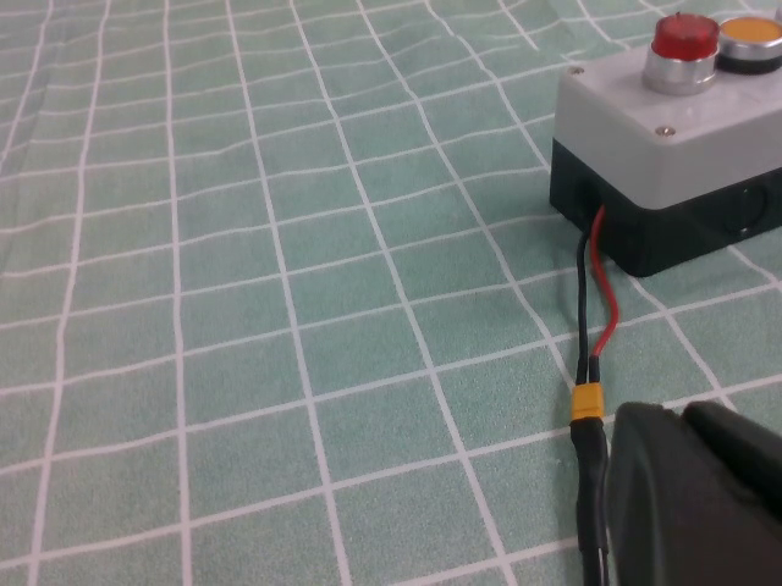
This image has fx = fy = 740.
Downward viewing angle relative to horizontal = 42°
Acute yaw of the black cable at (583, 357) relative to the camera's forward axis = 16°
